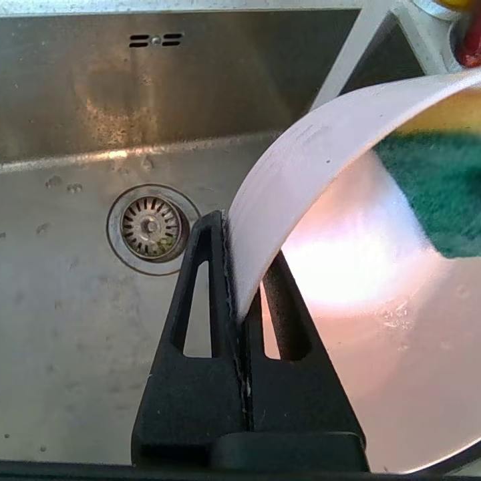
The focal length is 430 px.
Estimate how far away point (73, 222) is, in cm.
50.7
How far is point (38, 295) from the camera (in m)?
0.474
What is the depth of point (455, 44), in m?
0.409
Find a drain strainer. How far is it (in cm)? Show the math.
Position in the image: (154, 214)
Edge pixels: (133, 267), (165, 186)
Span in the image = √((165 - 133)² + (267 - 186)²) = 87 px
Physical span ≈ 11.2 cm
Distance = focal length × physical span / span in the image = 430 × 11.2 / 87 = 55.4 cm
